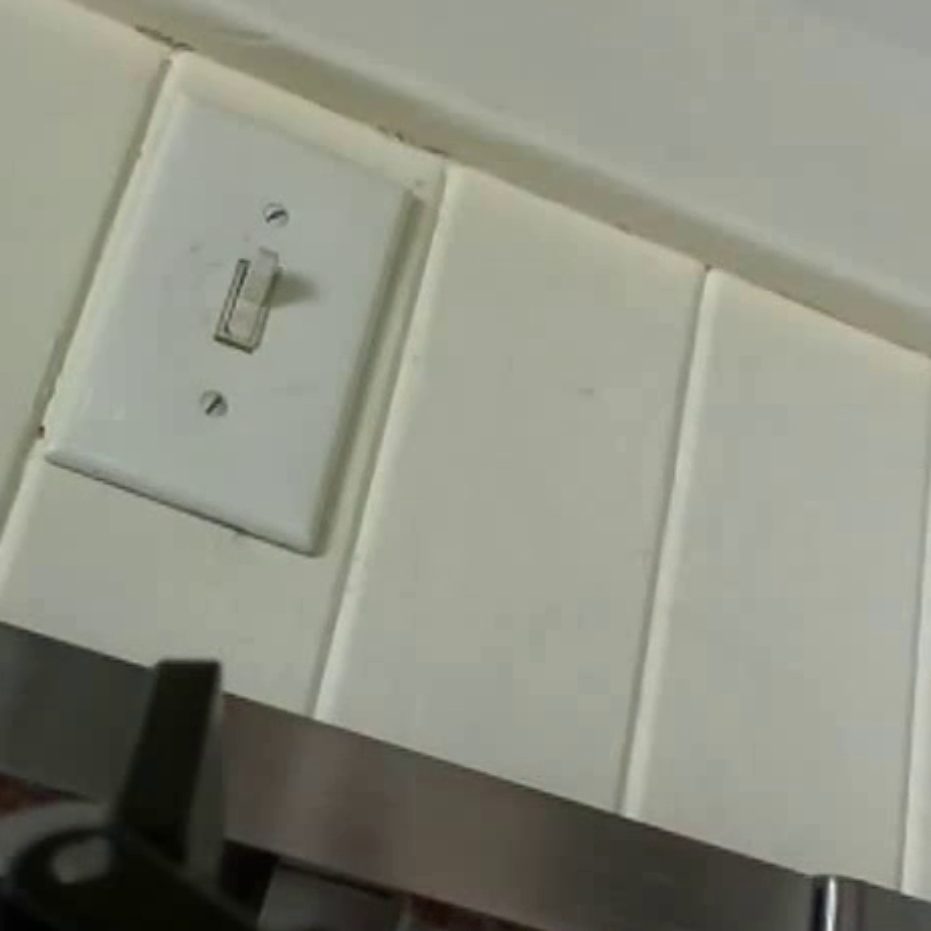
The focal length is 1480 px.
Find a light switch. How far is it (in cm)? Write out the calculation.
Pixel: (215, 364)
Opposite edges: (100, 274), (361, 365)
Span in the image = √((361 − 100)² + (365 − 274)²) = 276 px
Physical span ≈ 7.0 cm
Distance from the camera = focal length × physical span / span in the image = 1480 × 7.0 / 276 = 37.5 cm
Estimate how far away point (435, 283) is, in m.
0.402
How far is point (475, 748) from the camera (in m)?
0.362
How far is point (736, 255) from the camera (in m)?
0.429
